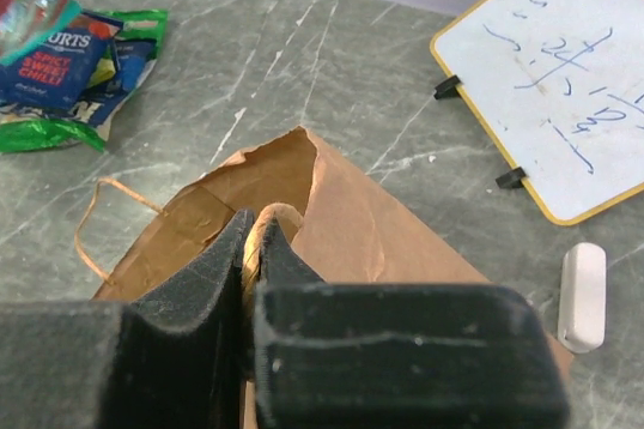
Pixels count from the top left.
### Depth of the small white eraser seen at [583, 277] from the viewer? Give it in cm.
Estimated at 45.7 centimeters.

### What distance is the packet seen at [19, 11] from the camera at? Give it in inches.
20.2 inches from the camera.

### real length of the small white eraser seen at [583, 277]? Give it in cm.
close to 10.5 centimeters

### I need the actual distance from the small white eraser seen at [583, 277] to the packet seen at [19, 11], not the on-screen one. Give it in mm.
I'd say 648 millimeters.

